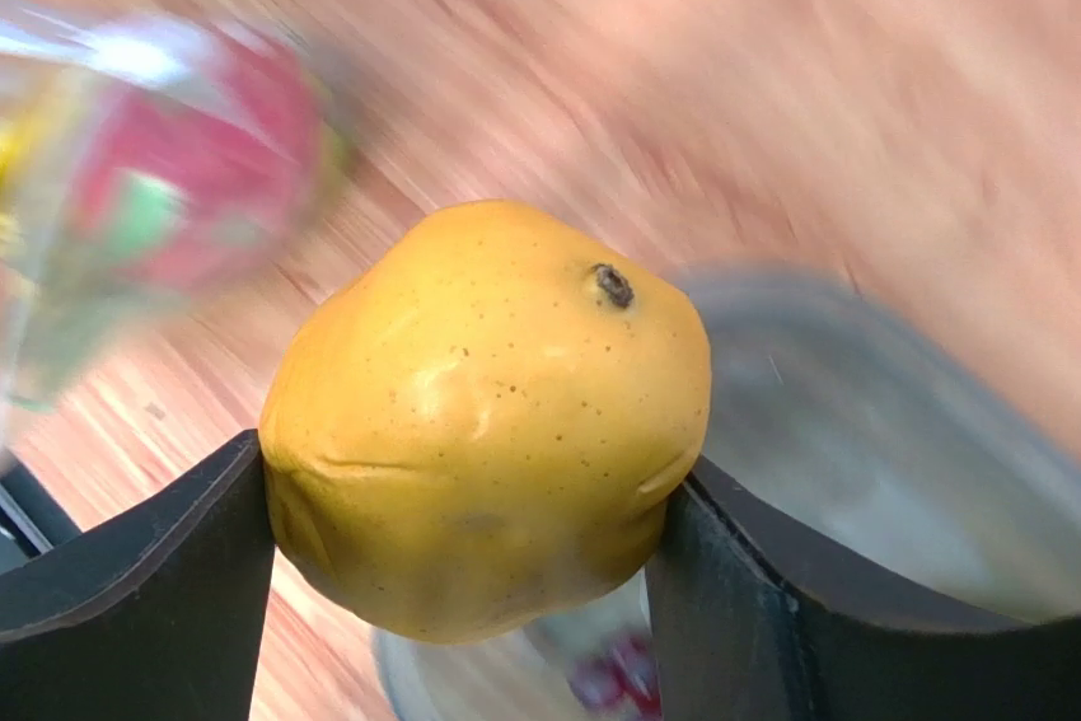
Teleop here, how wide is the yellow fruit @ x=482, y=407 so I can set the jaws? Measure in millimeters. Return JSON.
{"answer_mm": 62}
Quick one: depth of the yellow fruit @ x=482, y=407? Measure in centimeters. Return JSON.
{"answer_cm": 10.4}
